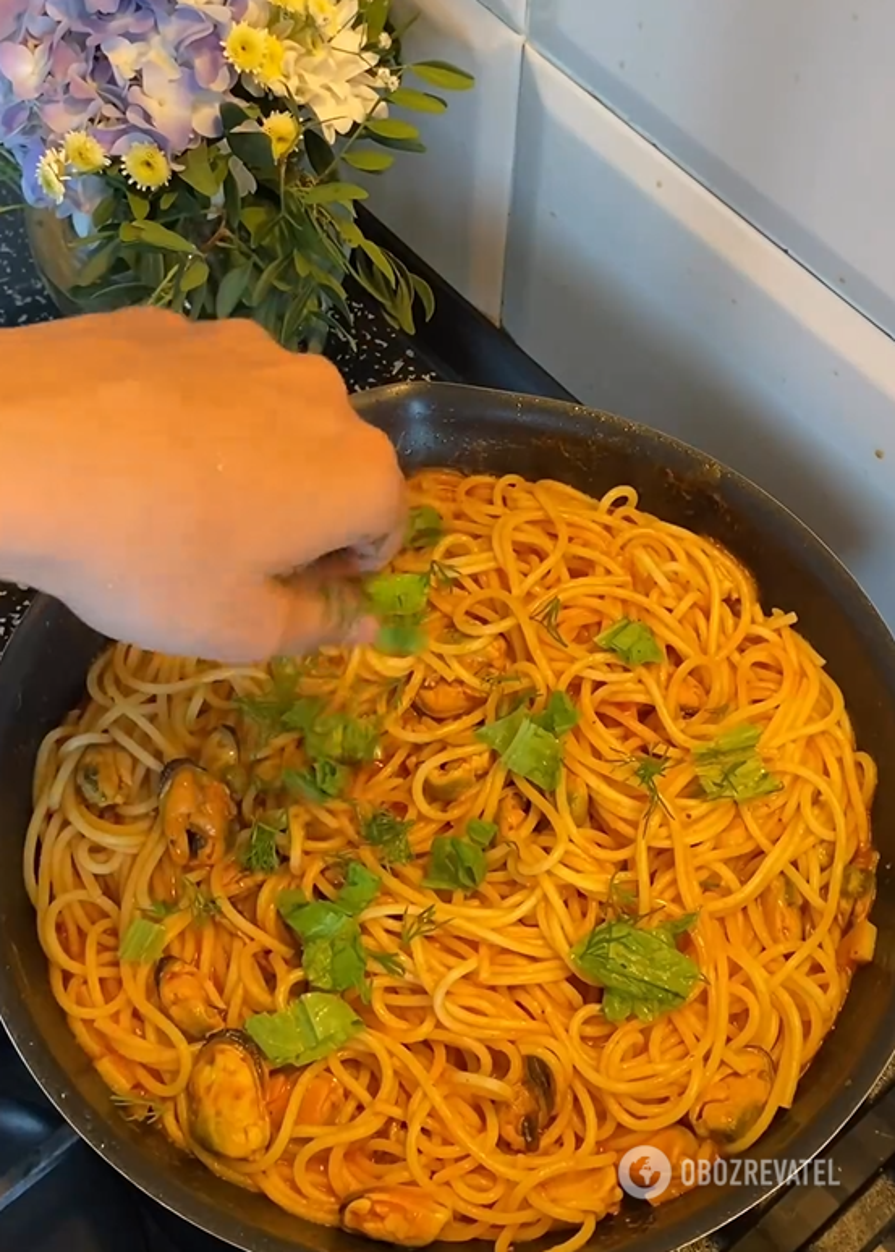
For this image, determine the depth of the mussel at pixel 229,1097. Measure in m.
Approx. 0.604 m.
The chopped green herb at pixel 638,968 closer than 1.3 m to the lens? Reply YES or NO.
YES.
From where this photo was taken, how far away is the point at 512,1019? Measure in m.
Approx. 0.629 m.
What is the distance between the camera and the point at 520,4? Measure in m.
Approx. 0.682 m.
Quick one: depth of the point at 881,411? Measure in m.
Approx. 0.647 m.
Depth to the point at 716,47, please. Measure in m.
Approx. 0.616 m.
